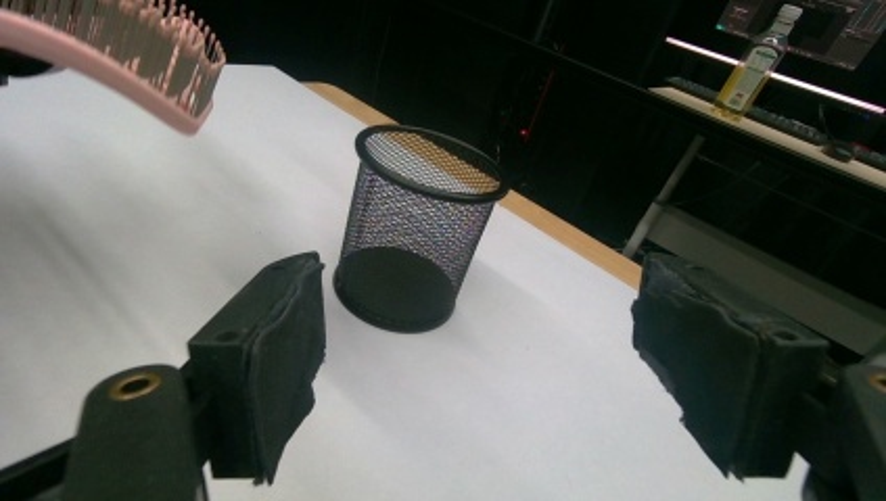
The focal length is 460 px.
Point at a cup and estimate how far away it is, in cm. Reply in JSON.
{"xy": [425, 222], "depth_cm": 23.8}
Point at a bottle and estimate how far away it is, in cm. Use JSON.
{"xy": [755, 55], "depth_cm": 102.1}
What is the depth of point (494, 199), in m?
0.24
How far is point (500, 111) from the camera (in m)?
1.87
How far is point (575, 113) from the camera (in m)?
1.71
